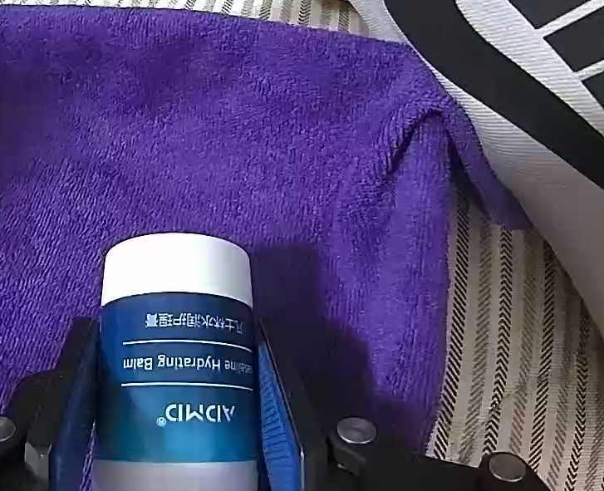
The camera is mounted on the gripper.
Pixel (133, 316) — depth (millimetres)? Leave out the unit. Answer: 98
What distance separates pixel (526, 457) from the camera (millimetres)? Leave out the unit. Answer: 132
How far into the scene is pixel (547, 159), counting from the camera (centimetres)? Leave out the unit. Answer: 11.1
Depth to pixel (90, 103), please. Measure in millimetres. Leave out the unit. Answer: 151
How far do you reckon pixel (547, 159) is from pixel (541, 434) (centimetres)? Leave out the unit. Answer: 8.0
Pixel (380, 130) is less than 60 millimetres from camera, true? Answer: No.
